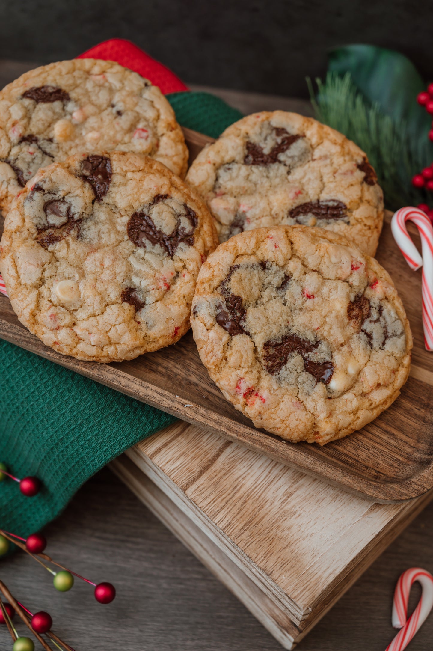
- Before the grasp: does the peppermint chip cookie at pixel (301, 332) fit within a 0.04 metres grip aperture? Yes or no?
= No
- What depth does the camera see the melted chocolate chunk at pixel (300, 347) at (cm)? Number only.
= 31.6
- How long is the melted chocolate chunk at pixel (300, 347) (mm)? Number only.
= 28
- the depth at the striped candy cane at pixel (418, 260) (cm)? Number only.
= 35.7
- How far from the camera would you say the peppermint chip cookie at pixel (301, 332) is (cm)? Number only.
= 31.7
